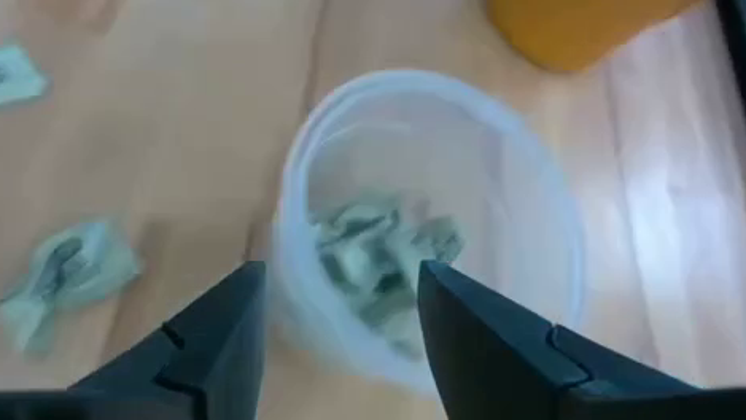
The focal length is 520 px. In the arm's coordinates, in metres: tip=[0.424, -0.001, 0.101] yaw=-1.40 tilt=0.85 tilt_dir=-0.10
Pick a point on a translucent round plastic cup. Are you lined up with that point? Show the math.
Translucent round plastic cup: at (406, 134)
Spot straight below the gripper: (313, 318)
Offset right in the picture ≈ 0.045 m
Offset up in the picture ≈ 0.078 m
Picture right, in the arm's axes = (cos(yaw), sin(yaw)) = (cos(-1.40), sin(-1.40)) = (0.170, -0.985)
Picture up, in the arm's axes = (-sin(yaw), cos(yaw)) = (0.985, 0.170)
Move = offset right × picture right + offset up × picture up = 0.045 × (0.170, -0.985) + 0.078 × (0.985, 0.170) = (0.084, -0.031) m
Target = tip + move = (0.424, -0.001) + (0.084, -0.031) = (0.508, -0.032) m
Length of the move = √(0.084² + (-0.031)²) = 0.090 m
Lined up (within 0.02 m)? 0.090 ≥ 0.02, so no
